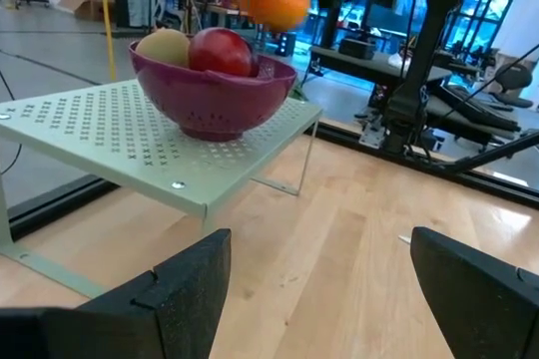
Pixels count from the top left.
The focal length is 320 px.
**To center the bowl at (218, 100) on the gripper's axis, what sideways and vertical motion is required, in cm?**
In the end effector's frame, pointing the fingers straight at the bowl at (218, 100) calls for a shift of 6.5 cm left and 3.1 cm up.

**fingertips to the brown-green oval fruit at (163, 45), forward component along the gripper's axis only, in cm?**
Approx. 19.0 cm.

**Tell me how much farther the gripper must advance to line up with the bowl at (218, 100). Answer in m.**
0.153 m ahead.

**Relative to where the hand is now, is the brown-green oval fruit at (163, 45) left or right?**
I'm going with left.

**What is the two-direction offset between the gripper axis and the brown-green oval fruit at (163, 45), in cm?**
It's 11.5 cm left and 7.2 cm up in the gripper's frame.

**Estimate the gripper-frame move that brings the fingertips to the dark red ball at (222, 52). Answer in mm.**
The fingertips will meet the dark red ball at (222, 52) after a gripper-frame move of 61 mm left, 65 mm up and 161 mm forward.

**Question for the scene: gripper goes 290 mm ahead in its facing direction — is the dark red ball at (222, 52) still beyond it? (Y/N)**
N

